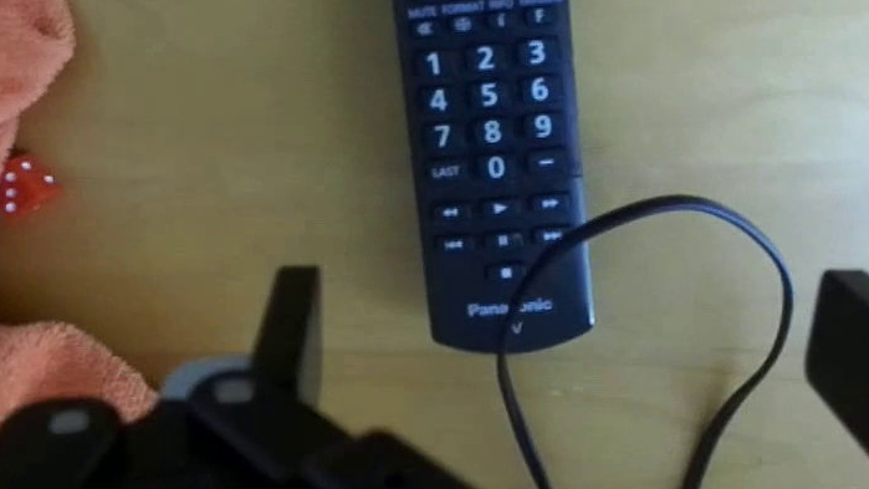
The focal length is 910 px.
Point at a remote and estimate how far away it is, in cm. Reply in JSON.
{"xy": [490, 70], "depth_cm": 25.7}
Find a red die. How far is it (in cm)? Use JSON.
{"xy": [26, 184], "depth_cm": 29.4}
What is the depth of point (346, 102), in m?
0.290
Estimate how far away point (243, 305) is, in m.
0.309
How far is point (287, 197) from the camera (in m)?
0.299
